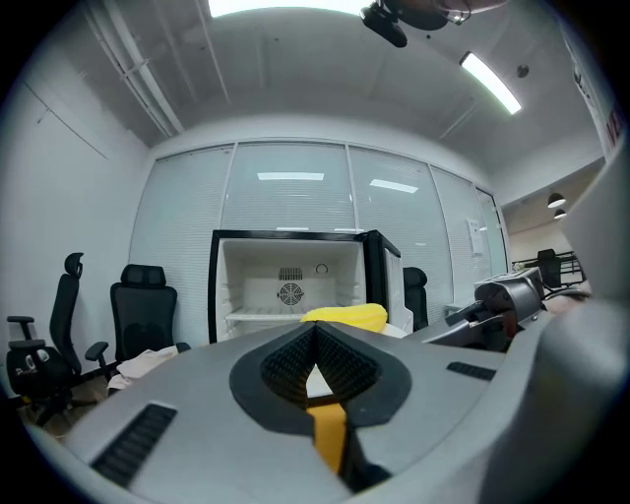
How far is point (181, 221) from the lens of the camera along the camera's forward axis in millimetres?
964

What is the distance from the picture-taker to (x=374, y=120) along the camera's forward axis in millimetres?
1439

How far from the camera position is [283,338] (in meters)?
0.08

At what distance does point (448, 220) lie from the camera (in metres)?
1.31

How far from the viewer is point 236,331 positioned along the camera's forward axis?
0.39 metres

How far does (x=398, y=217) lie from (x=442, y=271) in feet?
2.34

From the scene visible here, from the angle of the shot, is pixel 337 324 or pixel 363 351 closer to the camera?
pixel 363 351

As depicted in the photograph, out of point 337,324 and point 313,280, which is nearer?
point 337,324

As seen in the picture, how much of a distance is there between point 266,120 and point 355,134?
978mm

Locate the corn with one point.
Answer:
(345,316)

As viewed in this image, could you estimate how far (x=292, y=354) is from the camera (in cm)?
7.8

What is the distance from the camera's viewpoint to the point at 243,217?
40.67 inches

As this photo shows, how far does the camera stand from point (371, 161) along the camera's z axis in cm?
128.6

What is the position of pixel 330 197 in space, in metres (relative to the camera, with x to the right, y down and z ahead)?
(0.121, -0.424, 1.149)

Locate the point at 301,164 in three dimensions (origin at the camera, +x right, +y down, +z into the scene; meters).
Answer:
(-0.117, -0.743, 1.185)

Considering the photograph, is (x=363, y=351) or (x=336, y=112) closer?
(x=363, y=351)

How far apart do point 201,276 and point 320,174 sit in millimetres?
1233

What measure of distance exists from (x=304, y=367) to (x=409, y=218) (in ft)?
4.89
